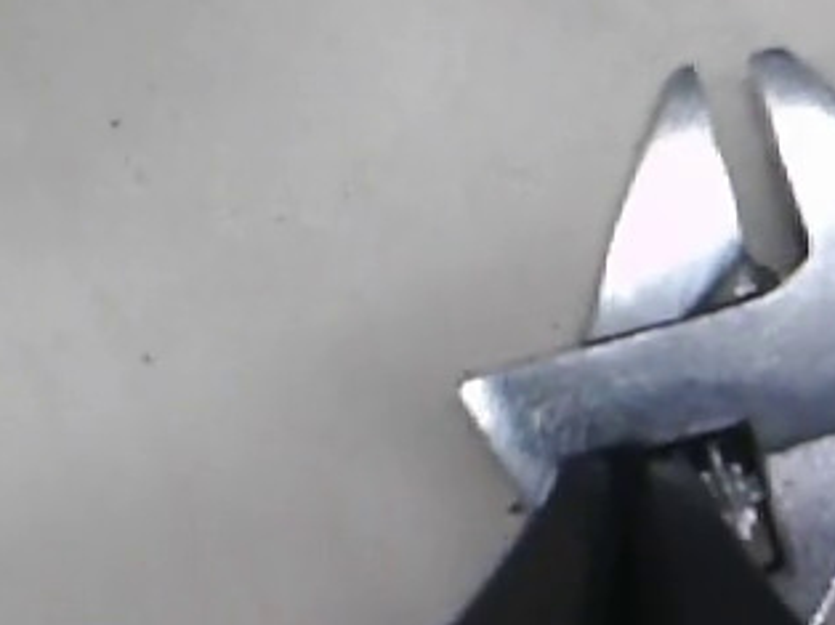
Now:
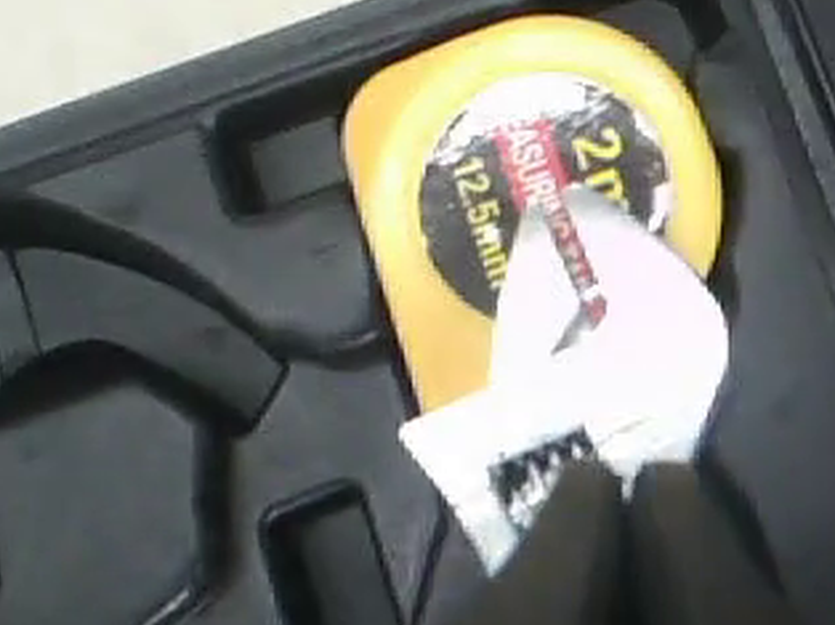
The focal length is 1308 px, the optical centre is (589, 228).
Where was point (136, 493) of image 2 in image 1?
out of view
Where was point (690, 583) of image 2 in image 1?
on the gripper
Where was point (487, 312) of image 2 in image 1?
out of view
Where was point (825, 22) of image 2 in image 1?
out of view
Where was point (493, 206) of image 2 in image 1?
out of view
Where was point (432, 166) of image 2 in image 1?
out of view
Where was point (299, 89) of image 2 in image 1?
out of view
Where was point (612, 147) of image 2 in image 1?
out of view
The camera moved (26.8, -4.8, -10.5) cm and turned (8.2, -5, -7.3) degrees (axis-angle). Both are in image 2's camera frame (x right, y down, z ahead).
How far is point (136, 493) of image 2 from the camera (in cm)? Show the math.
In image 1: out of view, so can't triangulate
Depth ≈ 22.0 cm
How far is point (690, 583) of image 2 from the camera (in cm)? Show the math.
In image 1: it moves with the camera, so can't triangulate
Depth ≈ 9.2 cm
